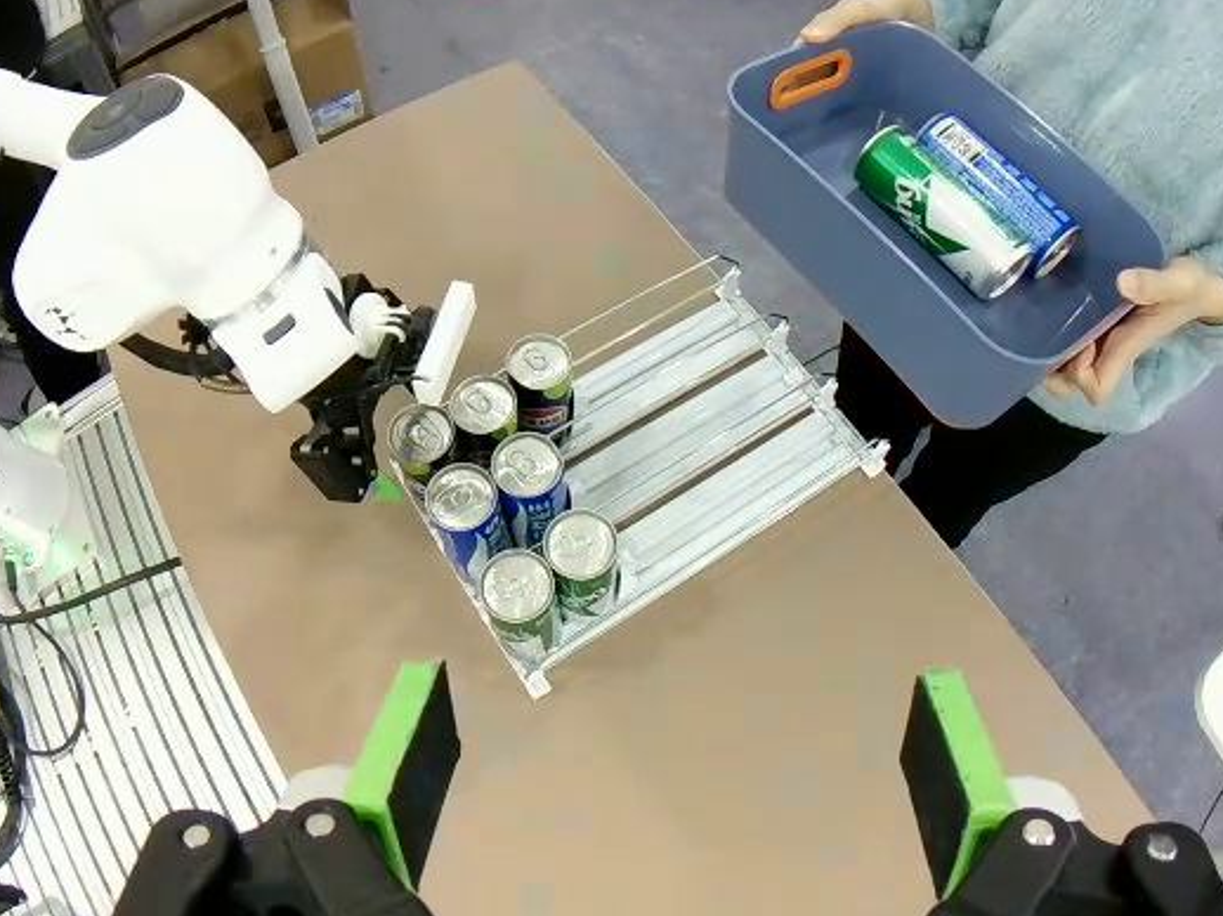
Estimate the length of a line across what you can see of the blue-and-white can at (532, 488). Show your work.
Actual size ≈ 4.5 cm
Edge pixels: (500, 496), (562, 481)
Apparent size = sqrt((562 - 500)^2 + (496 - 481)^2) = 64 px
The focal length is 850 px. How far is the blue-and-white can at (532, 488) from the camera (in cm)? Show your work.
Distance = focal length * actual size / apparent size = 850 * 4.5 / 64 = 59.8 cm
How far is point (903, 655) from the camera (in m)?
0.699
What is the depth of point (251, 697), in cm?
64.8
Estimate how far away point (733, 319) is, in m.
0.832
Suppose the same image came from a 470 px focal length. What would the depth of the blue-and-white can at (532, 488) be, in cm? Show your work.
Distance = focal length * actual size / apparent size = 470 * 4.5 / 64 = 33.0 cm
